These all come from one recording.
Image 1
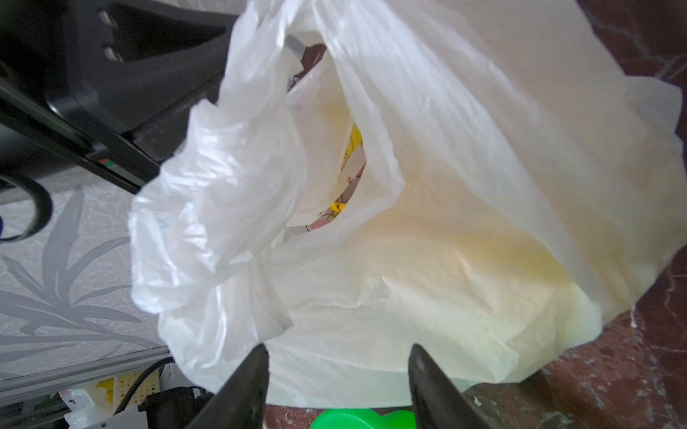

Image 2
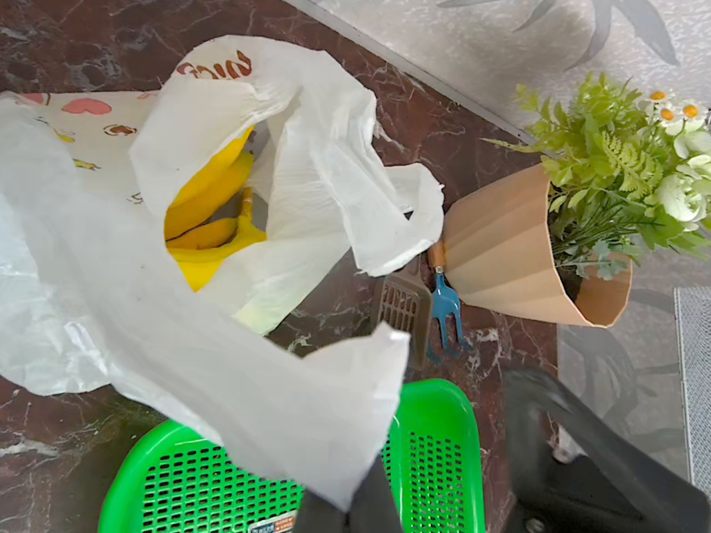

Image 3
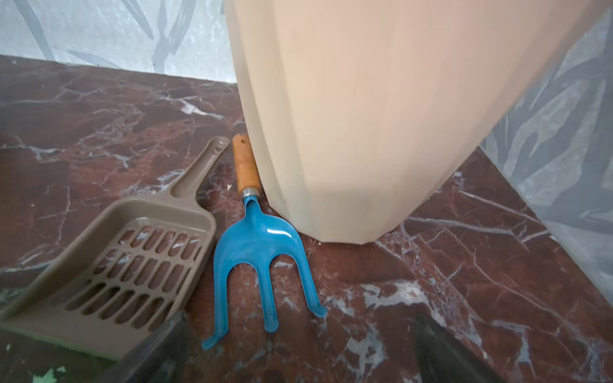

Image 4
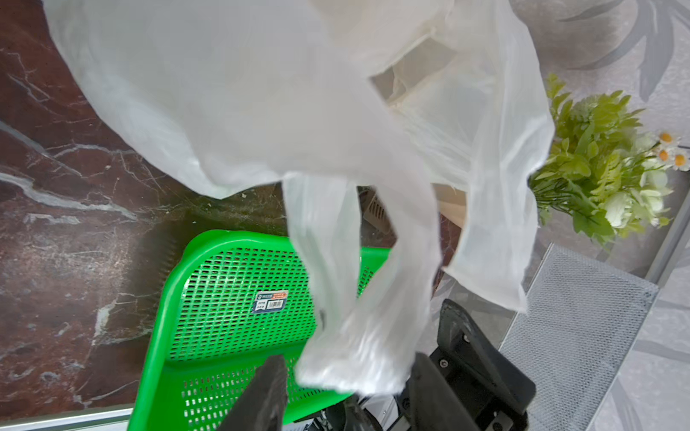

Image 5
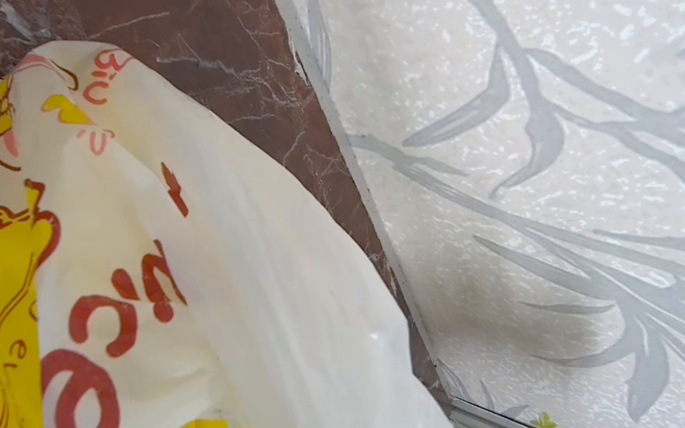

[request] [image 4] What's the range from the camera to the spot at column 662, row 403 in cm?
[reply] The depth of the spot at column 662, row 403 is 54.9 cm.
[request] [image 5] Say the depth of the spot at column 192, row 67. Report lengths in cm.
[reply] The distance between the lens and the spot at column 192, row 67 is 31.6 cm.
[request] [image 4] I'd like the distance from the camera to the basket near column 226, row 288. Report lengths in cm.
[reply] Relative to the camera, the basket near column 226, row 288 sits at a depth of 39.8 cm.
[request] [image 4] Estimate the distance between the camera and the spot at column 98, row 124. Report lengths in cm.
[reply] The spot at column 98, row 124 has a depth from the camera of 26.4 cm.
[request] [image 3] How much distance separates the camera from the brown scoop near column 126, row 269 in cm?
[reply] The camera sees the brown scoop near column 126, row 269 at a depth of 15.9 cm.
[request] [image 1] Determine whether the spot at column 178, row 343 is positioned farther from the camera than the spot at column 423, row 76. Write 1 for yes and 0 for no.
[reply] 1
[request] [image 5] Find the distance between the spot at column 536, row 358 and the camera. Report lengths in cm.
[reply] The estimated depth of the spot at column 536, row 358 from the camera is 72.2 cm.
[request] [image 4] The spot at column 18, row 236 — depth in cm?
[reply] The spot at column 18, row 236 lies at roughly 25.9 cm from the camera.
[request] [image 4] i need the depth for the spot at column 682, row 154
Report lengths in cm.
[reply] Relative to the camera, the spot at column 682, row 154 sits at a depth of 30.0 cm.
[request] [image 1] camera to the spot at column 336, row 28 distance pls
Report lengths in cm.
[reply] The spot at column 336, row 28 is at a depth of 6.8 cm.
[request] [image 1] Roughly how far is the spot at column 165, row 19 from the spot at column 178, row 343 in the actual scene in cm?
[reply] Going straight from the spot at column 165, row 19 to the spot at column 178, row 343 covers 13.8 cm.
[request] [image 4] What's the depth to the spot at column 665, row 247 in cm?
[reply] The spot at column 665, row 247 appears at a camera distance of 57.3 cm.
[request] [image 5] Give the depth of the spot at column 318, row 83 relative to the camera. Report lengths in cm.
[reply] The photo places the spot at column 318, row 83 at a depth of 45.5 cm.
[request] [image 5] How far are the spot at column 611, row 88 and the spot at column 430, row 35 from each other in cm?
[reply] The straight-line distance between the spot at column 611, row 88 and the spot at column 430, row 35 is 12.6 cm.
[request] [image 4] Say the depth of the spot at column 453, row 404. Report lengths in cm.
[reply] The estimated depth of the spot at column 453, row 404 from the camera is 7.1 cm.
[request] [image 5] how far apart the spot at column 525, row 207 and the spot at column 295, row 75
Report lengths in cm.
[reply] Straight-line distance, the spot at column 525, row 207 to the spot at column 295, row 75: 24.8 cm.
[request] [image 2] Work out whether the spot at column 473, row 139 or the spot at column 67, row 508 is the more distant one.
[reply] Ranking the spot at column 473, row 139 and the spot at column 67, row 508 by depth, the farther comes out as the spot at column 473, row 139.
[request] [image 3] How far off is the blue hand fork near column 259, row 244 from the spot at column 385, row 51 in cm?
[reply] A straight line from the spot at column 385, row 51 to the blue hand fork near column 259, row 244 would be 14.9 cm long.
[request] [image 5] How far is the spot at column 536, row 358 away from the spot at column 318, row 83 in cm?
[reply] The spot at column 536, row 358 and the spot at column 318, row 83 are 47.7 cm apart.
